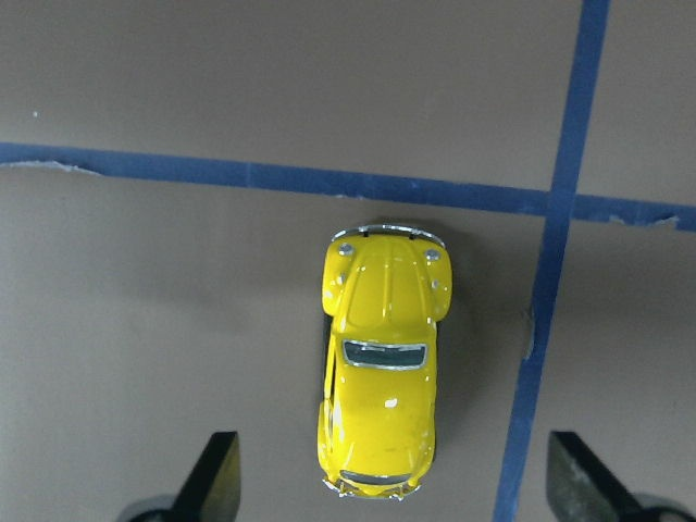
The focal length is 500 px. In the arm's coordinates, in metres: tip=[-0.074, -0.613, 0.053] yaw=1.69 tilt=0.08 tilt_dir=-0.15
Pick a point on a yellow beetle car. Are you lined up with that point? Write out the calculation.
Yellow beetle car: pixel (387, 272)
Spot straight below the gripper: (387, 419)
Error right in the image ≈ 0.001 m
Error up in the image ≈ 0.050 m
Image right, in the arm's axes = (cos(yaw), sin(yaw)) = (cos(1.69), sin(1.69)) = (-0.119, 0.993)
Image up, in the arm's axes = (-sin(yaw), cos(yaw)) = (-0.993, -0.119)
Move = error right * image right + error up * image up = 0.001 * (-0.119, 0.993) + 0.050 * (-0.993, -0.119) = (-0.050, -0.005) m
New position = tip + move = (-0.074, -0.613) + (-0.050, -0.005) = (-0.124, -0.618) m
Distance to move = sqrt((-0.050)^2 + (-0.005)^2) = 0.050 m
Lined up (within 0.02 m)? 0.050 >= 0.02, so no
